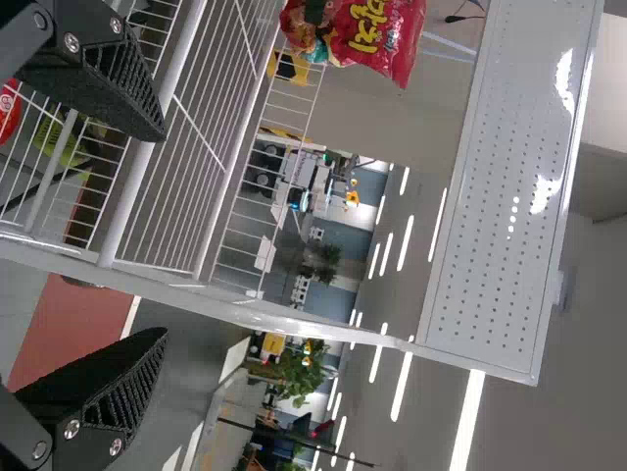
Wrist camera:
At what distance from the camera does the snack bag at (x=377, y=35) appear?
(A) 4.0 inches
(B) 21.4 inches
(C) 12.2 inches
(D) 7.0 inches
(B)
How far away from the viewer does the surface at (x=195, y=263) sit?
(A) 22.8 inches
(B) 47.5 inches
(A)
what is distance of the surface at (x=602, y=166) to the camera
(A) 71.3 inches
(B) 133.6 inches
(A)
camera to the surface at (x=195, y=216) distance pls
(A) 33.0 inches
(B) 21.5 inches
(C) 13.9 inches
(B)
